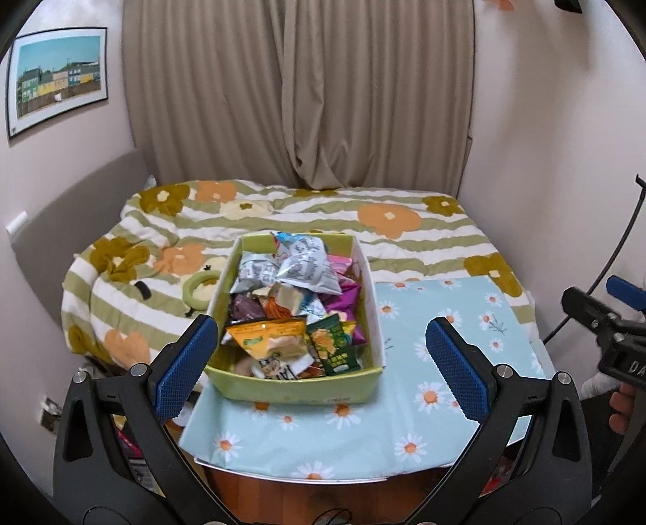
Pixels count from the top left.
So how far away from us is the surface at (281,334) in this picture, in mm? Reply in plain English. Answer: Along the camera's viewing axis, the surface at (281,334) is 302 mm out.
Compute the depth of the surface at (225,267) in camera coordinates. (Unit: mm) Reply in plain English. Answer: The z-distance from the camera to the surface at (225,267) is 440 mm.
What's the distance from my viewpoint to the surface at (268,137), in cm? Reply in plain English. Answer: The camera is separated from the surface at (268,137) by 142.2 cm.
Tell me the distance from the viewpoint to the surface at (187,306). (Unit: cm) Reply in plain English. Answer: The depth of the surface at (187,306) is 77.3 cm.
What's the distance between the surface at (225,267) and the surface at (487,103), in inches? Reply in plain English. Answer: Between the surface at (225,267) and the surface at (487,103), the distance is 61.7 in.
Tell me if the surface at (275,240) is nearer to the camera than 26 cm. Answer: no
